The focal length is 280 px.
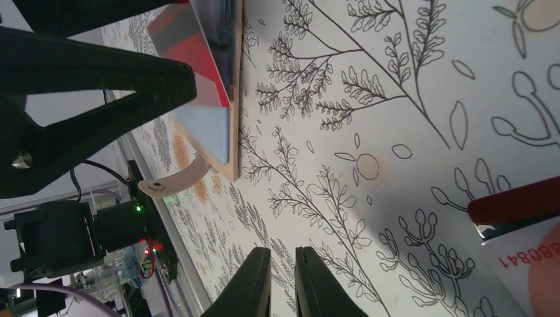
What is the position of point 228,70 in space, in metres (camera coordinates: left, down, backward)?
(0.027, -0.046, -0.144)

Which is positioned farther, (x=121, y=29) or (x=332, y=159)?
(x=121, y=29)

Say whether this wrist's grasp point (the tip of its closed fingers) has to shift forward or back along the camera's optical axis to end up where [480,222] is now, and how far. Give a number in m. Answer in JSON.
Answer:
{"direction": "back", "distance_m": 0.026}

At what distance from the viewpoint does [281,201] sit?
0.460ft

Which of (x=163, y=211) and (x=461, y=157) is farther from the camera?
(x=163, y=211)

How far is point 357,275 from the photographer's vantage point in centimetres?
10.9

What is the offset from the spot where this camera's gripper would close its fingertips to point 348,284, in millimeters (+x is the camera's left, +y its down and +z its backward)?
(-25, 16, -19)

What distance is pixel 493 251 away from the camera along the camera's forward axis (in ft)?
0.223

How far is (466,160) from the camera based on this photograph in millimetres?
69

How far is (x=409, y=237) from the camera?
87 millimetres

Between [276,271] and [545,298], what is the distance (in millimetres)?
120

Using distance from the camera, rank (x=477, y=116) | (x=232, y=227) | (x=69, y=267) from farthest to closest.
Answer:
1. (x=69, y=267)
2. (x=232, y=227)
3. (x=477, y=116)

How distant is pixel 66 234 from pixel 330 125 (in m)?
0.372

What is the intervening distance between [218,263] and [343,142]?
18.5cm

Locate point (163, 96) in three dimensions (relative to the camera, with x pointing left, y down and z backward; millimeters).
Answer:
(44, -24, -105)

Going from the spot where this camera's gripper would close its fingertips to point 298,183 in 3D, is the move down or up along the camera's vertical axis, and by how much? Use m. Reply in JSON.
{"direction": "up", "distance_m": 0.024}

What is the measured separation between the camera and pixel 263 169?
0.484 feet

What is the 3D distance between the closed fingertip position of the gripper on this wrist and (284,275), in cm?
6.6

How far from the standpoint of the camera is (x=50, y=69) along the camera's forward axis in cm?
7.8

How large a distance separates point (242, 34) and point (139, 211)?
0.346 metres

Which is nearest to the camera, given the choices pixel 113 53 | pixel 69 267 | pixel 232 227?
pixel 113 53

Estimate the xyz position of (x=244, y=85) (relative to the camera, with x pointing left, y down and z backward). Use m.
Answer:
(0.019, -0.038, -0.145)

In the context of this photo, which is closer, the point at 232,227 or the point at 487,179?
the point at 487,179

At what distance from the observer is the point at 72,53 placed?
0.263 ft

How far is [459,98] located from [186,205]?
10.20 inches

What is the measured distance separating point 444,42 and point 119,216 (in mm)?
423

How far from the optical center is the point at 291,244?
14.1 centimetres
